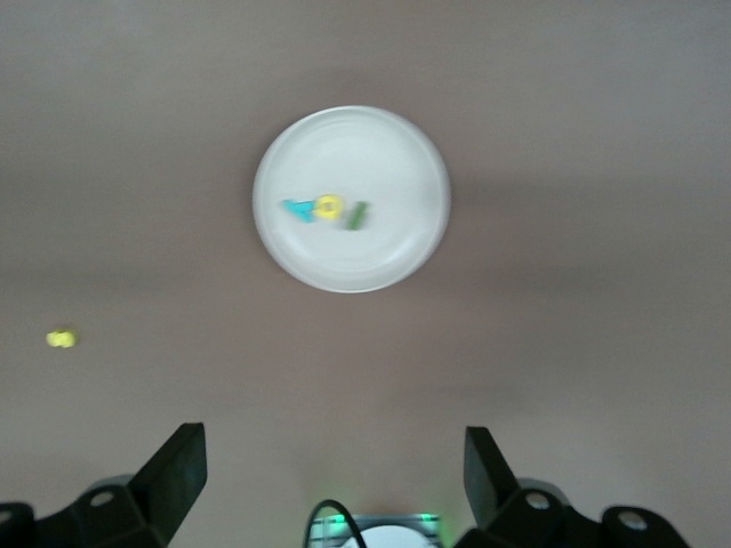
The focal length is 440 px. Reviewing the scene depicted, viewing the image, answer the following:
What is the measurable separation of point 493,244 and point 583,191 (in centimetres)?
11.4

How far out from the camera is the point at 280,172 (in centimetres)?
46.0

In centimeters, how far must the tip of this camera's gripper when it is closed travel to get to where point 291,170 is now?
35.0

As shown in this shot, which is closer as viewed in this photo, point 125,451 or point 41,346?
point 41,346

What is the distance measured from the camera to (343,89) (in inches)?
17.40

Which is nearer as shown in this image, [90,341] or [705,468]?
[90,341]

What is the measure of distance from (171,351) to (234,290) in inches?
4.68

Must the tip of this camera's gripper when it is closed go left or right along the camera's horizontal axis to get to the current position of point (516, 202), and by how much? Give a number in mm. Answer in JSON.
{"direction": "right", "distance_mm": 178}

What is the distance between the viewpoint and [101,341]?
1.760ft

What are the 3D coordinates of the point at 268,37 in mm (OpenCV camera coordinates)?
(-95, -229, 420)

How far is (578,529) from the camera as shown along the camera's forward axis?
0.101m

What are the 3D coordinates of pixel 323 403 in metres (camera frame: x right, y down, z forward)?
(-0.060, 0.171, 0.589)

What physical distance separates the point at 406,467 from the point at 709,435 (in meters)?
0.452

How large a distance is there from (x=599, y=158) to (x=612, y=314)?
203mm

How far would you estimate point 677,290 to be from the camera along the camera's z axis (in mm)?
551

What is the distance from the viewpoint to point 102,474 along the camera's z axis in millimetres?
617

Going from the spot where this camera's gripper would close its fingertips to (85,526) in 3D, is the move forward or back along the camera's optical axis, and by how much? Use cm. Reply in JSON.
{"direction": "back", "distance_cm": 6.7}

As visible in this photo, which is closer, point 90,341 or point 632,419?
point 90,341

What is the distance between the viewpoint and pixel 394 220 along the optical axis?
492 millimetres

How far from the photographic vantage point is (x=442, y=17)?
42.2 cm

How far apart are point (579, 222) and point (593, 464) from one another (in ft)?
1.272

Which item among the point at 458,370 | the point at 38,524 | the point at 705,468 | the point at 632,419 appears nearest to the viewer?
the point at 38,524

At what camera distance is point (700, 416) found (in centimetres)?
63.1

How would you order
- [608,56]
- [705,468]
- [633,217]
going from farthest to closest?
[705,468] > [633,217] > [608,56]

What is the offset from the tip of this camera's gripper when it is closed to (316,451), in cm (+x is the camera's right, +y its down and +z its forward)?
(-6.2, 18.8, 45.7)

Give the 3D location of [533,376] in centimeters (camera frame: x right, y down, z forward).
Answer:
(22.2, 13.5, 59.0)

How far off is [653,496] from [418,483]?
0.380m
